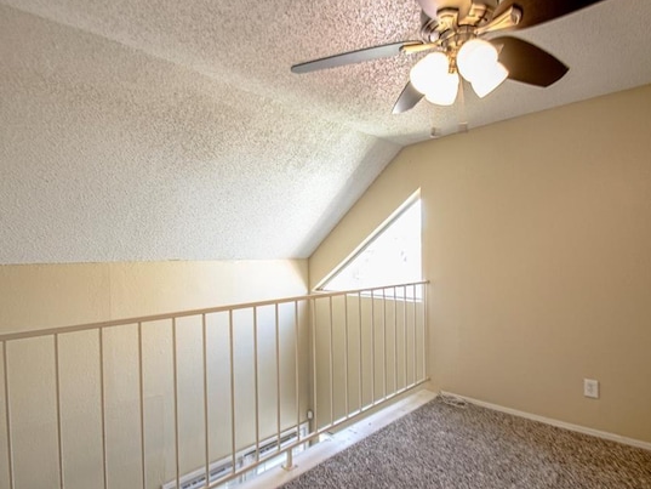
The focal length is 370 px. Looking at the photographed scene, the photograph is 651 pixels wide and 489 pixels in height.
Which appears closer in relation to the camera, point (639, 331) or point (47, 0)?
point (47, 0)

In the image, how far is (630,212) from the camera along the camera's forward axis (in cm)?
225

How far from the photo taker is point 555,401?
252cm

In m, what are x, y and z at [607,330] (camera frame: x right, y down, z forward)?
(1.73, 0.53, 2.34)

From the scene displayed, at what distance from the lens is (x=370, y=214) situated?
3590 mm

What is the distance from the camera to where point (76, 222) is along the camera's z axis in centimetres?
232

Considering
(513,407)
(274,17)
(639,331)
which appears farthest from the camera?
(513,407)

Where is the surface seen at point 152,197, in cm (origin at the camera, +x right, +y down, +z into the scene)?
(-118, -32, 245)

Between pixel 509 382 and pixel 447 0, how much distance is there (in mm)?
2548

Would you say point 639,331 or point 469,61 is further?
point 639,331

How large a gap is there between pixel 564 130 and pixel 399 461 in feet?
7.53

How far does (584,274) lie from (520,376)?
822mm

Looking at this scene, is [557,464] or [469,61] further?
[557,464]

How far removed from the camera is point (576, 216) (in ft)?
7.99

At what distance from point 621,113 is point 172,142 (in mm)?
2701

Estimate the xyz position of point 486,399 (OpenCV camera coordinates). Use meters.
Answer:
(1.19, 1.15, 2.81)

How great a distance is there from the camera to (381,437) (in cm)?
233

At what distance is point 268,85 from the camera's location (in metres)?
2.10

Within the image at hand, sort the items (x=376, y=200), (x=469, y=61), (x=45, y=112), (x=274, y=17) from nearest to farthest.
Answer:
1. (x=469, y=61)
2. (x=274, y=17)
3. (x=45, y=112)
4. (x=376, y=200)

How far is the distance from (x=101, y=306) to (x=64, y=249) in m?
0.53

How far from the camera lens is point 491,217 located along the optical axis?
2789 mm

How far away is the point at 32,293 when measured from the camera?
2420 millimetres

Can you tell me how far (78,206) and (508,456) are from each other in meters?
2.92
